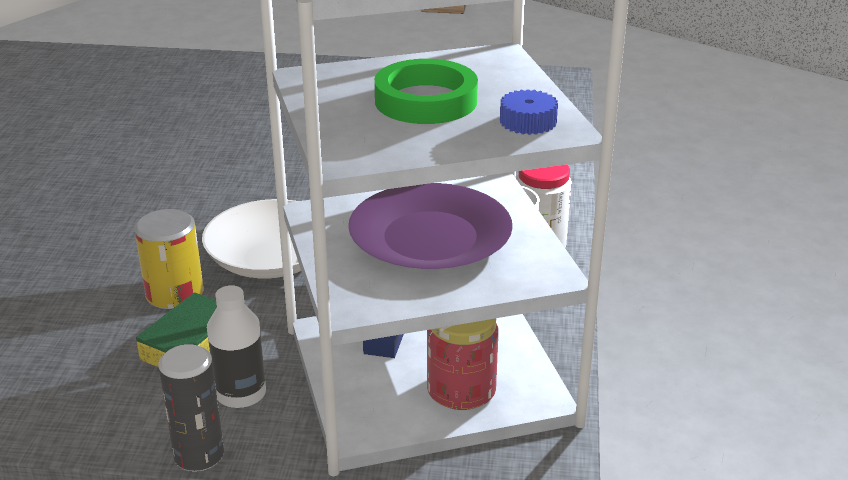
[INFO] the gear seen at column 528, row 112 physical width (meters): 0.053
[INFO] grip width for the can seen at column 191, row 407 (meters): 0.052
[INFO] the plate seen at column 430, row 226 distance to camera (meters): 1.221
